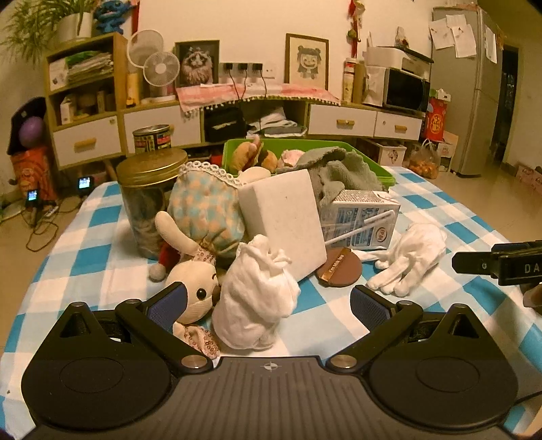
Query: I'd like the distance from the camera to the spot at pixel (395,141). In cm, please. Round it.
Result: 154 cm
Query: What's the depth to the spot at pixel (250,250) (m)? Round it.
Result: 0.16 m
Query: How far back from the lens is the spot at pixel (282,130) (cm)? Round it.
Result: 121 cm
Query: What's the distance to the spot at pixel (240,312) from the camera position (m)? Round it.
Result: 0.16 m
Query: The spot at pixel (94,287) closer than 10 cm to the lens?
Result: no
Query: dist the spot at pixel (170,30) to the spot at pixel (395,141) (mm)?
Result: 1577 mm
